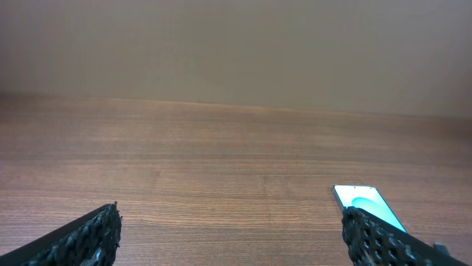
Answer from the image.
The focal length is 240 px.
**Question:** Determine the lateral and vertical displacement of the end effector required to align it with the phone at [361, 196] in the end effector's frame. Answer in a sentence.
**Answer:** It's 7.4 inches right and 6.6 inches down.

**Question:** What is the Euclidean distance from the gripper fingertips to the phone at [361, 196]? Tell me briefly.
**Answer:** Around 12.8 inches to the phone at [361, 196].

